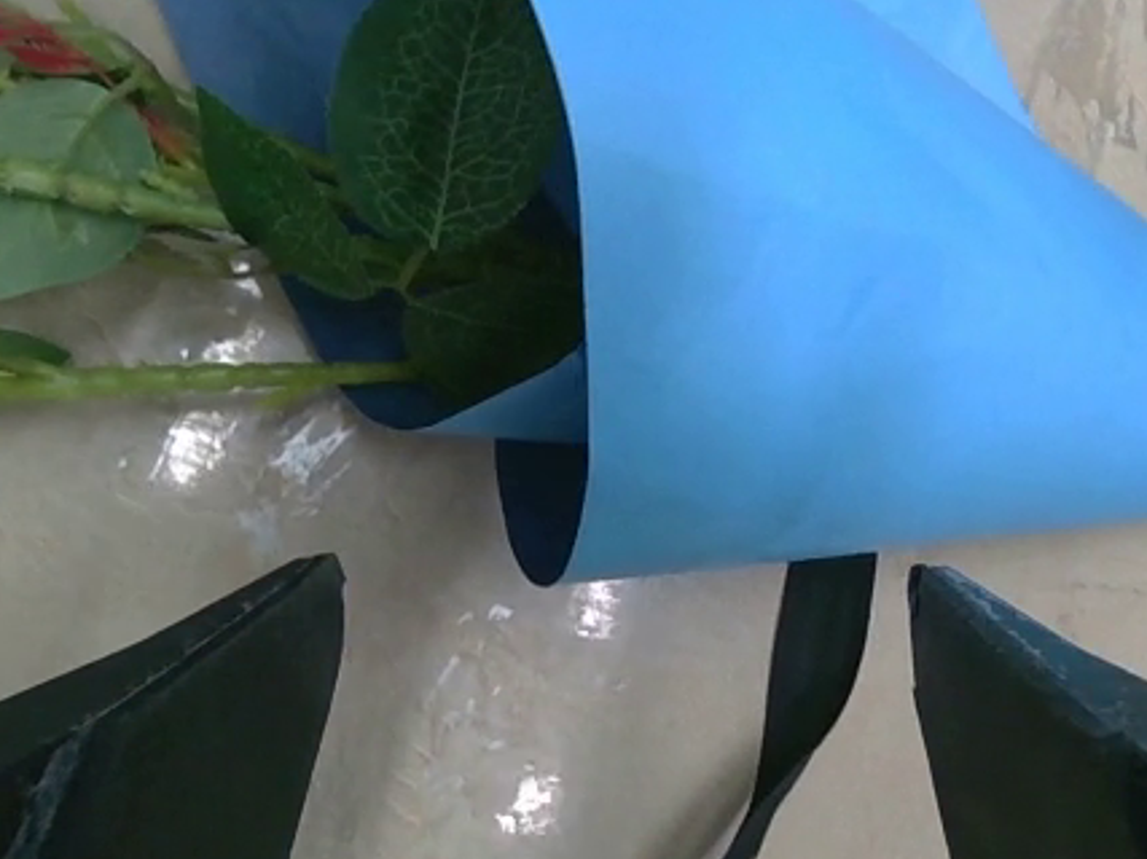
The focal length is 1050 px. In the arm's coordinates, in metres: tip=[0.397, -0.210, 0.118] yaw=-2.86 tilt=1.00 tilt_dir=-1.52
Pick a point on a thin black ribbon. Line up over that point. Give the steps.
Thin black ribbon: at (815, 648)
Going straight down, the gripper lands at: (594, 583)
Offset right in the image ≈ 0.087 m
Offset up in the image ≈ -0.021 m
Image right, in the arm's axes = (cos(yaw), sin(yaw)) = (cos(-2.86), sin(-2.86)) = (-0.961, -0.278)
Image up, in the arm's axes = (-sin(yaw), cos(yaw)) = (0.278, -0.961)
Move = offset right · image right + offset up · image up = 0.087 · (-0.961, -0.278) + (-0.021) · (0.278, -0.961) = (-0.089, -0.004) m
Goal = tip + move = (0.397, -0.210) + (-0.089, -0.004) = (0.308, -0.214) m
Distance to move = √((-0.089)² + (-0.004)²) = 0.089 m
Lined up already (within 0.02 m)? 0.089 ≥ 0.02, so no
